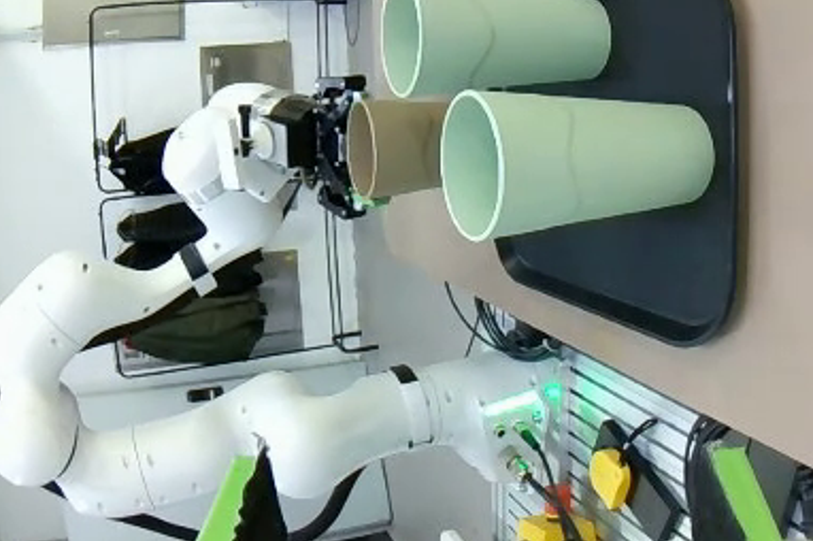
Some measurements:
**Question:** I'm curious how long the pale green cup at (x=528, y=160) is. Give it in mm. Return JSON.
**Answer:** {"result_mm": 172}

**Question:** Before the grasp: does the pale green cup at (x=528, y=160) fit within a 50 millimeters grip aperture? Return JSON.
**Answer:** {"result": false}

**Question:** Which is the far one, the tray at (x=656, y=273) or the pale green cup at (x=528, y=160)? Return JSON.
**Answer:** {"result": "tray"}

